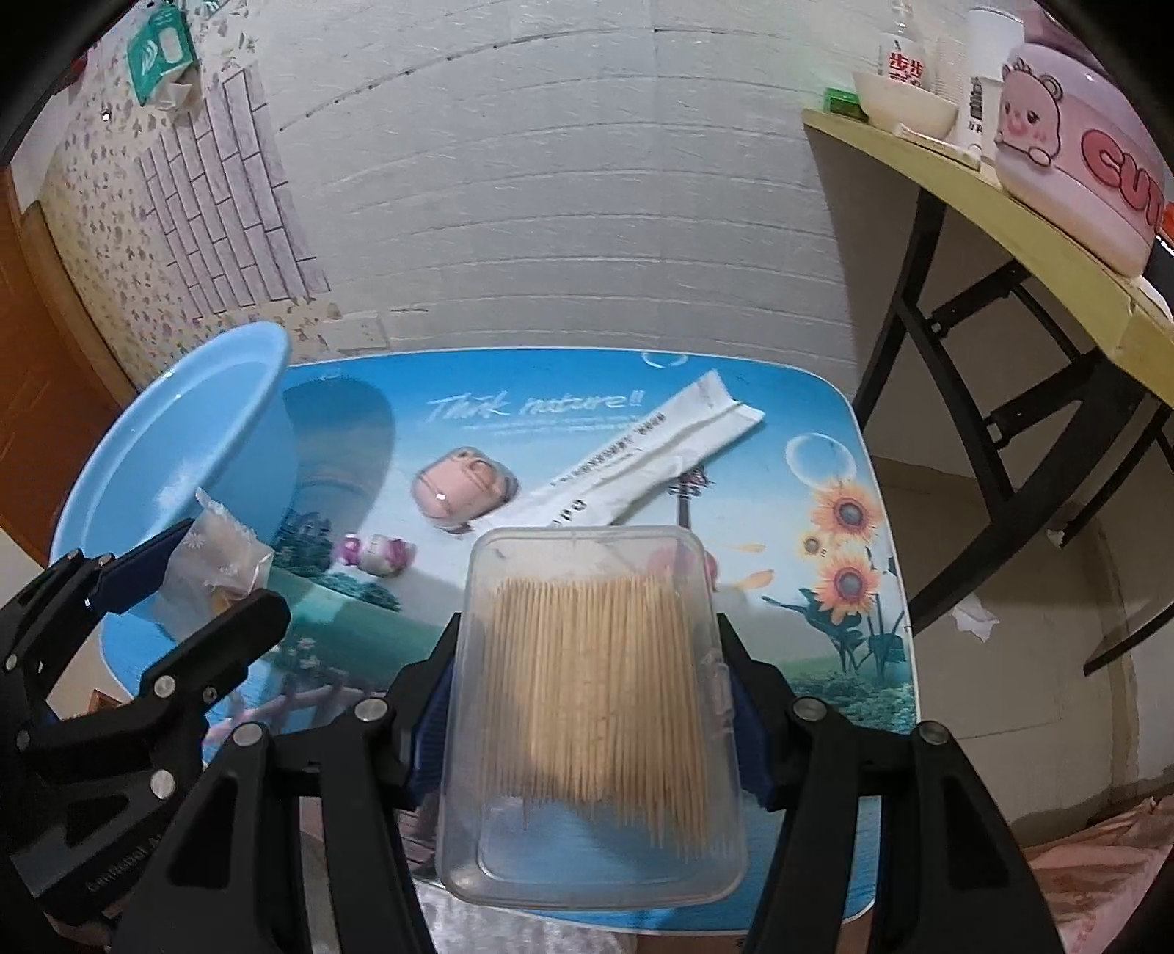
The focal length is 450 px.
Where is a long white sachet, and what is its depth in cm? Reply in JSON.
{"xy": [646, 459], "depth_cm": 24.6}
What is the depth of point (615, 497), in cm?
22.8
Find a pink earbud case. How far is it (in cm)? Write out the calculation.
Location: (464, 481)
Edges: (422, 514), (500, 463)
Size in the image = √((500 - 422)² + (514 - 463)²) = 93 px
True size ≈ 5.1 cm
Depth = focal length · true size / size in the image = 450 · 5.1 / 93 = 24.7 cm
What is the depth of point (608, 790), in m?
0.081
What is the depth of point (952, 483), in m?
0.816
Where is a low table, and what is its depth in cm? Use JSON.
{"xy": [844, 624], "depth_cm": 19.0}
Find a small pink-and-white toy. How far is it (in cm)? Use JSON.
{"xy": [373, 552], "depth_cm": 21.5}
